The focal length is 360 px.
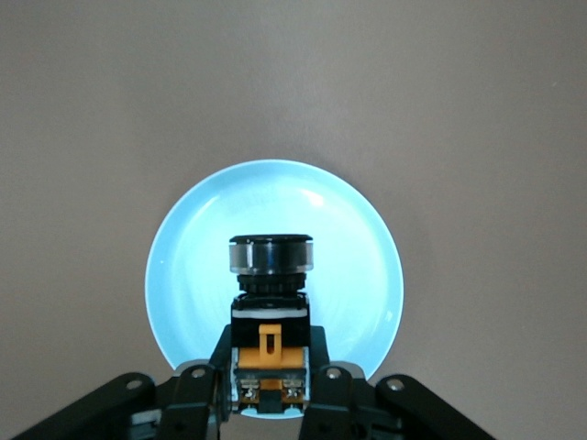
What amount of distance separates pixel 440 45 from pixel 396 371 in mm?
248

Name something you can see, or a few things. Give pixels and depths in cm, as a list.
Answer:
- light-blue plate (183,266): 26.9 cm
- orange switch (270,331): 13.2 cm

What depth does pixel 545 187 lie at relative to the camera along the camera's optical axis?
261 millimetres

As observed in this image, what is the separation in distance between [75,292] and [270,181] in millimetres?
177

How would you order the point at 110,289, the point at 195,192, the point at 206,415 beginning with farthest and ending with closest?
1. the point at 110,289
2. the point at 195,192
3. the point at 206,415

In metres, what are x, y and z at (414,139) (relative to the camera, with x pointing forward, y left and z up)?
(0.265, -0.088, 0.063)

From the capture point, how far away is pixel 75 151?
0.277 meters

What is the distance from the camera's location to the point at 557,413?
0.262 metres

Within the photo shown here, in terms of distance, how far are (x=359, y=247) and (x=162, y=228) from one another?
14.4 centimetres

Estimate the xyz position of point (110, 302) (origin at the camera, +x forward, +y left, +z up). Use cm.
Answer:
(27.6, 14.5, -6.1)

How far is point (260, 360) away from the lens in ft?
0.435

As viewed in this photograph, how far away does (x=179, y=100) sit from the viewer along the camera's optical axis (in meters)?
0.273

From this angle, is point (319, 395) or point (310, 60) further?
point (310, 60)

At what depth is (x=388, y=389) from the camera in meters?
0.108

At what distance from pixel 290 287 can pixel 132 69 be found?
0.762 ft

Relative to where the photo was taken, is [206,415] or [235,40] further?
[235,40]

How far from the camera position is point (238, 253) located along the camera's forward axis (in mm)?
143

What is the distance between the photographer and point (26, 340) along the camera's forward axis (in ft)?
0.915
